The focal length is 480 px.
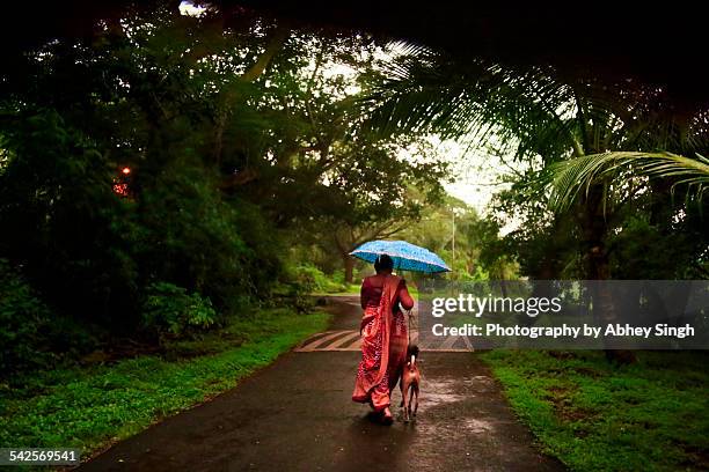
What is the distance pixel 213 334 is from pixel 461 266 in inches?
1117

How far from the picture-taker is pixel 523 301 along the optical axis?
56.6 ft

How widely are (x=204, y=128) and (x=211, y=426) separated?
11175 millimetres

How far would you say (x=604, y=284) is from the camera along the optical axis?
8867 mm

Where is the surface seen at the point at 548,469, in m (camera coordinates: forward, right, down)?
(4.21, 1.69, 2.03)

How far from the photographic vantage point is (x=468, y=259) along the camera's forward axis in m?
47.9

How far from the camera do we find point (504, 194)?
15.8 m

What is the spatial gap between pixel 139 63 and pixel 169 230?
16.2 feet

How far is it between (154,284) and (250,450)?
6.03 meters

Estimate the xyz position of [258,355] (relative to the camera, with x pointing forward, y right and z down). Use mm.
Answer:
(9891, -1953, 2450)

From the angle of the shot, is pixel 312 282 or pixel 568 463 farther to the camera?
pixel 312 282

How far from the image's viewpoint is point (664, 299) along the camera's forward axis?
1217 cm

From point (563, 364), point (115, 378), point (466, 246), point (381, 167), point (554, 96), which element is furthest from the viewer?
point (466, 246)

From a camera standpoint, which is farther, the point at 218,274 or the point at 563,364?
the point at 218,274

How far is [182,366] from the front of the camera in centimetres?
852

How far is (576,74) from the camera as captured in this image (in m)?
2.03

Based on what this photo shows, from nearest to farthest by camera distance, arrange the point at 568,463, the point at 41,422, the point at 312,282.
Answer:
the point at 568,463, the point at 41,422, the point at 312,282

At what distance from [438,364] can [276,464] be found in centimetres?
577

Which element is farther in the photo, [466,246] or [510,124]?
[466,246]

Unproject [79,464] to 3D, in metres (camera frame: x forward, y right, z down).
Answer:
(4.26, -2.42, 2.01)

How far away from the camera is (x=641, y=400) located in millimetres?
6695

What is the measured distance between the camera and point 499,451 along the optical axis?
462cm

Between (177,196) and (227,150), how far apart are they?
602 centimetres
